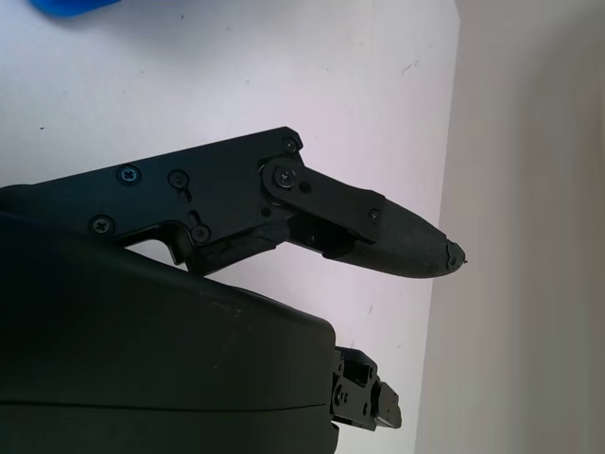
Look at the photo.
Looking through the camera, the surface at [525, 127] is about 57.5 cm away.
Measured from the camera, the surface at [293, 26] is 28.5 cm away.
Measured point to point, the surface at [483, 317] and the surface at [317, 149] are 38.3 cm apart.
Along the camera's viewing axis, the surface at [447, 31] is 61.5 cm out.
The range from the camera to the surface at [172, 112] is 20.0 cm.
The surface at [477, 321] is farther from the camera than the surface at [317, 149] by 22.7 cm.
